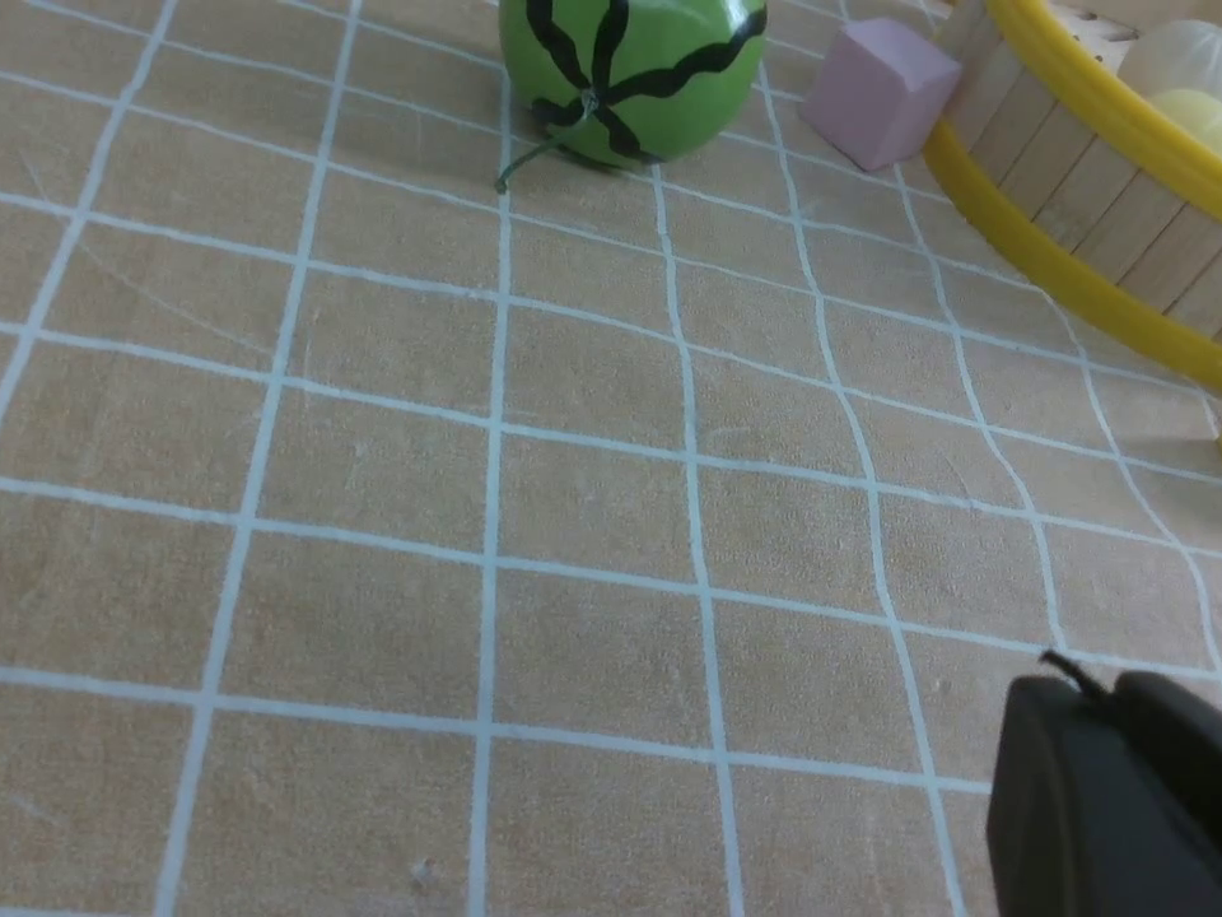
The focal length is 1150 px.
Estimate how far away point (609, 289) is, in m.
0.306
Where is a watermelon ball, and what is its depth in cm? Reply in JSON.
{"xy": [632, 71], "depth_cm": 29.7}
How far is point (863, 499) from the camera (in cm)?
28.8
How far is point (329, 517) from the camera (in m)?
0.226
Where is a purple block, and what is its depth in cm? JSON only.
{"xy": [886, 80], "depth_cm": 38.4}
